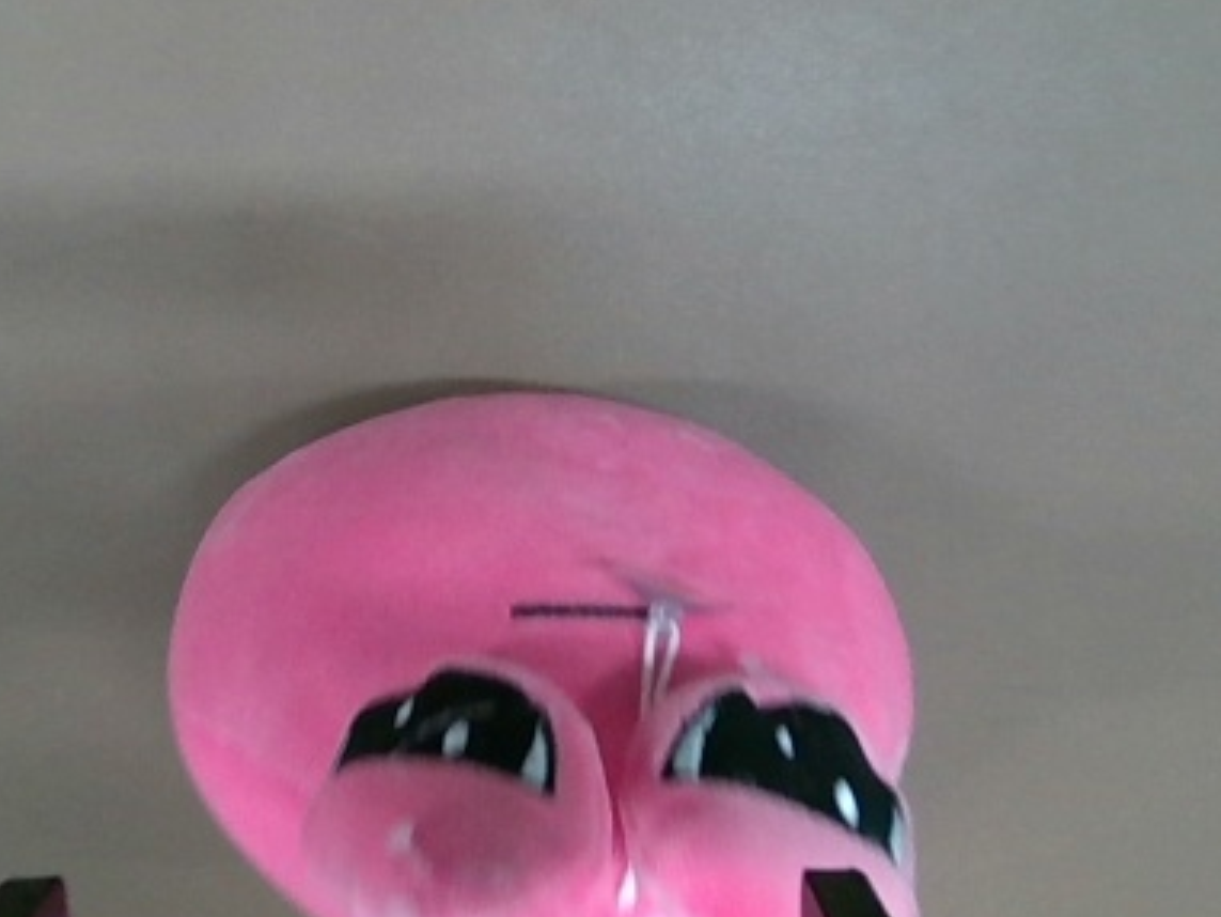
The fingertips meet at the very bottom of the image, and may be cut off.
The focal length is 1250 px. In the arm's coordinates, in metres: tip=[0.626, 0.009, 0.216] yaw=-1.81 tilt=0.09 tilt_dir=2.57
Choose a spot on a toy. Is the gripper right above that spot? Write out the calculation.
Toy: at (546, 681)
Going straight down, the gripper lands at: (463, 729)
Gap right in the image ≈ 0.015 m
Gap up in the image ≈ -0.003 m
Image right, in the arm's axes = (cos(yaw), sin(yaw)) = (cos(-1.81), sin(-1.81)) = (-0.237, -0.972)
Image up, in the arm's axes = (-sin(yaw), cos(yaw)) = (0.972, -0.237)
Move = gap right × image right + gap up × image up = 0.015 × (-0.237, -0.972) + (-0.003) × (0.972, -0.237) = (-0.006, -0.014) m
New position = tip + move = (0.626, 0.009) + (-0.006, -0.014) = (0.620, -0.005) m
Distance to move = √((-0.006)² + (-0.014)²) = 0.015 m
Lined up (within 0.02 m)? 0.015 < 0.02, so yes
